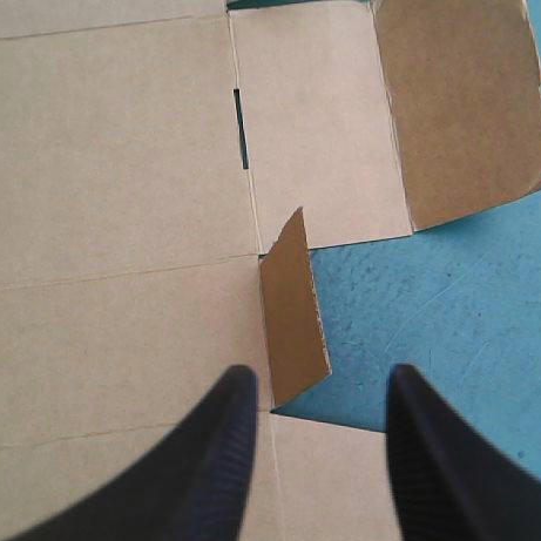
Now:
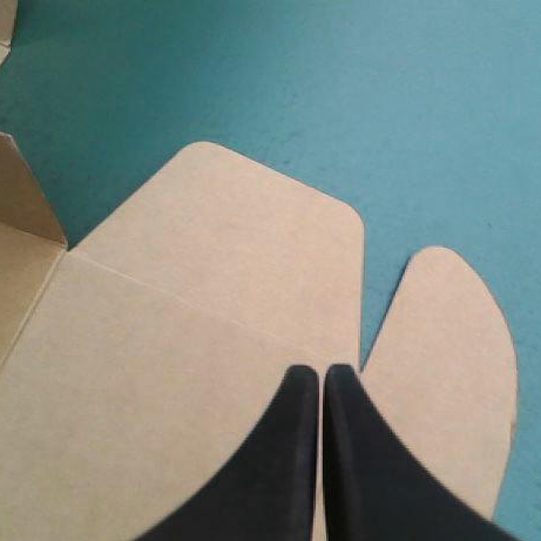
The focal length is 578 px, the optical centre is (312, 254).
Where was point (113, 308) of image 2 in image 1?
[244, 242]
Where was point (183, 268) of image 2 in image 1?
[307, 214]
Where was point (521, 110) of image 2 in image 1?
out of view
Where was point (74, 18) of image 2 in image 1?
out of view
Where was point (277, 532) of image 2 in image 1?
on the gripper
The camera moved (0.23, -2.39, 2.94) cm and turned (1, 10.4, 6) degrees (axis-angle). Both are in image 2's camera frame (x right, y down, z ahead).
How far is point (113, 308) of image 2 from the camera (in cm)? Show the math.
In image 1: (244, 242)
Lens distortion: small
Without the rotation = (244, 242) rotated by (-1, -10.4, -6) degrees = (134, 265)
Parallax in y = 265 - 308 = -43 px
Pixels from centre = 265 - 254 = 11 px
Depth = (focal length * move down - pixels from centre * move ahead) / parallax = (578 * (-2.39) - 11 * 2.94) / (-43) = (-1381.42 - 32.34) / (-43) = -1413.76 / (-43) = 32.9 cm
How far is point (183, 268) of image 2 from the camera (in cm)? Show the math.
In image 1: (307, 214)
Lens distortion: small
Without the rotation = (307, 214) rotated by (-1, -10.4, -6) degrees = (197, 230)
Parallax in y = 230 - 268 = -38 px
Pixels from centre = 230 - 254 = -24 px
Depth = (focal length * move down - pixels from centre * move ahead) / parallax = (578 * (-2.39) - (-24) * 2.94) / (-38) = (-1381.42 - (-70.56)) / (-38) = -1310.86 / (-38) = 34.5 cm
